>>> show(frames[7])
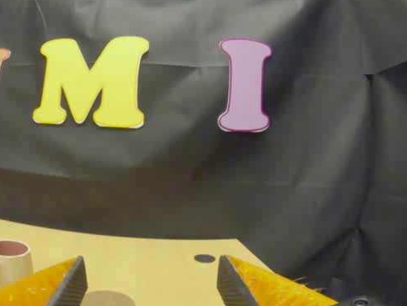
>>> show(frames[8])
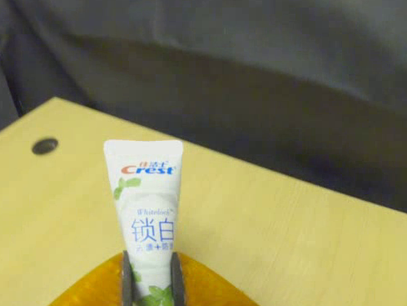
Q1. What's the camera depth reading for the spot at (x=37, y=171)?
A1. 32.7 cm

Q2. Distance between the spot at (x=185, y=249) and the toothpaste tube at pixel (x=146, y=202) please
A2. 15.6 cm

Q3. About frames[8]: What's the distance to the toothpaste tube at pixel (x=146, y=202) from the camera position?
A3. 12.7 cm

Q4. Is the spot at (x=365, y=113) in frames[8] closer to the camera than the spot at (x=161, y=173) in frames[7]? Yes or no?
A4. yes

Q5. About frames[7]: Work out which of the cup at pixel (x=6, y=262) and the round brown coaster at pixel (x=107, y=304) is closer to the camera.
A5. the cup

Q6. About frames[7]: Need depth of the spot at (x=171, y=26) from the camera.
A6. 74.9 cm

